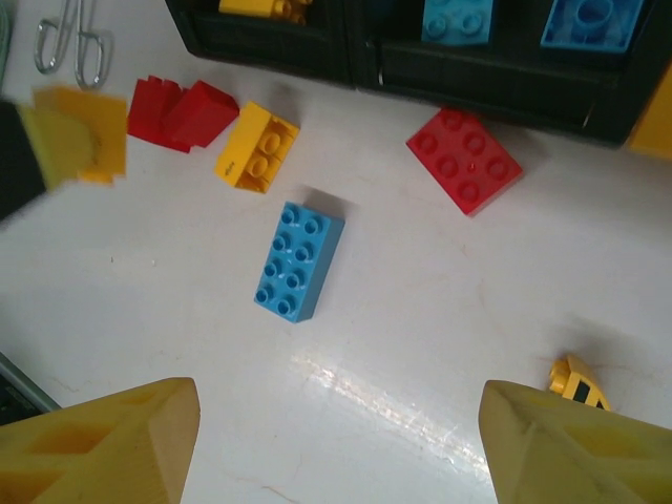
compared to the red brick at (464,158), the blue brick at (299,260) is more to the left in this shot.
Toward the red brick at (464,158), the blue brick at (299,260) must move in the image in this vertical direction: up.
